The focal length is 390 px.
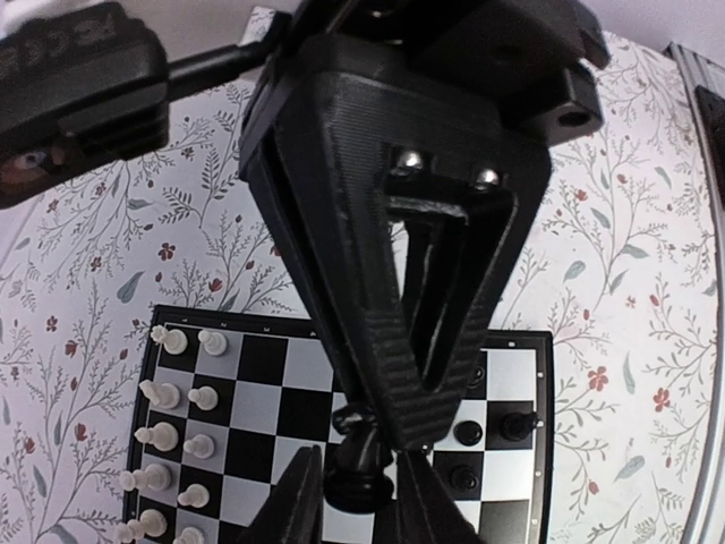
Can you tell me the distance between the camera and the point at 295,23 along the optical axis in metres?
0.072

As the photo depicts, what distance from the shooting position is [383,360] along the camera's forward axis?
7.7cm

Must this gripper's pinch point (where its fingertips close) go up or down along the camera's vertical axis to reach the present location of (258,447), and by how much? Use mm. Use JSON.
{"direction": "down", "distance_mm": 60}

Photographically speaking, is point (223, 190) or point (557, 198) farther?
point (223, 190)

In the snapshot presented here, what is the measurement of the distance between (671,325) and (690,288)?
46mm

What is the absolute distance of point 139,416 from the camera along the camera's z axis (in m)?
0.228

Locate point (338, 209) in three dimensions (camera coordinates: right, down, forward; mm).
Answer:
(-4, -10, 68)

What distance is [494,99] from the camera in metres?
0.079

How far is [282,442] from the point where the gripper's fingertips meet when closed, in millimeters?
144

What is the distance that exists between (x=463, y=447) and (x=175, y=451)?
186mm

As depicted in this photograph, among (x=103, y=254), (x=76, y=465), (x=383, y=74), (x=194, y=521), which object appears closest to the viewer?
(x=383, y=74)

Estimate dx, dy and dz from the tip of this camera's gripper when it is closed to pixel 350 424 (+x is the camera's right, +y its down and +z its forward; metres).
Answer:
(-0.002, -0.014, -0.007)

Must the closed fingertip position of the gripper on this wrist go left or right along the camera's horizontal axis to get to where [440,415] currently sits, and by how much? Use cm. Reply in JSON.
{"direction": "right", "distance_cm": 1.9}

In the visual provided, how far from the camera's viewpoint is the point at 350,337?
0.078 meters

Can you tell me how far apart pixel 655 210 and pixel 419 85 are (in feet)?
1.102

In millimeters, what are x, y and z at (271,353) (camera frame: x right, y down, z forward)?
(-57, 56, 242)

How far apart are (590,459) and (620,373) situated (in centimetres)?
6.6

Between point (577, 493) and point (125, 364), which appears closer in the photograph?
point (577, 493)

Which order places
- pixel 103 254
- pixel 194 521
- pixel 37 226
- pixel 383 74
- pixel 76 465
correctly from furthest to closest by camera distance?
pixel 37 226 → pixel 103 254 → pixel 76 465 → pixel 194 521 → pixel 383 74

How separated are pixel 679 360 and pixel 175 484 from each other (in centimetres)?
38.1

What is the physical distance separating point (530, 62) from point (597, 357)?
245 millimetres

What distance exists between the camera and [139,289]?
11.26 inches

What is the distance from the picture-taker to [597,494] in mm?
198

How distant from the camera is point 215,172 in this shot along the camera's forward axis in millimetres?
327

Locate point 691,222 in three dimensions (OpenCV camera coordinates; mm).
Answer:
(316, -42, 273)

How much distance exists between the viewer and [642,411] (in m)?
0.217
